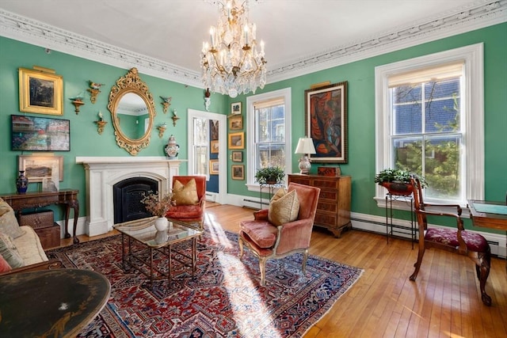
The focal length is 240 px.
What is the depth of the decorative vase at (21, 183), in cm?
334.6
